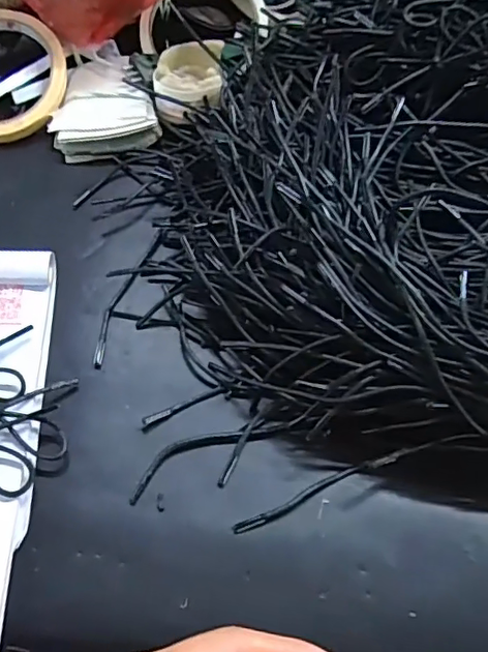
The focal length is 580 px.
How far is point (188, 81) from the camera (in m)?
0.375
